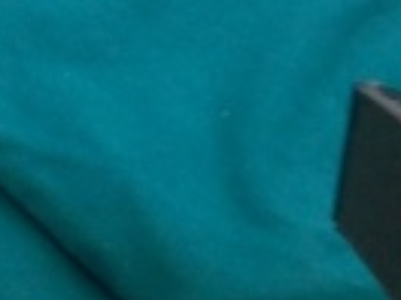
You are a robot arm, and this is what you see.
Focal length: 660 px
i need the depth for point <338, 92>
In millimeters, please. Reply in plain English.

The estimated depth of point <338, 92> from the camera is 183 millimeters.

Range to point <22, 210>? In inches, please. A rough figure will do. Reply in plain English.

Point <22, 210> lies at roughly 6 inches from the camera.

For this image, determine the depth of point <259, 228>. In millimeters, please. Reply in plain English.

The distance from the camera to point <259, 228> is 151 millimeters.

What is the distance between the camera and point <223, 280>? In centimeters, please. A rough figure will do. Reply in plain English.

The camera sees point <223, 280> at a depth of 14 centimeters.

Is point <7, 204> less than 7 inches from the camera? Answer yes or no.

yes

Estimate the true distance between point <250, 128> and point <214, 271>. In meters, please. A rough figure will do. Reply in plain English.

A straight line from point <250, 128> to point <214, 271> would be 0.04 meters long.

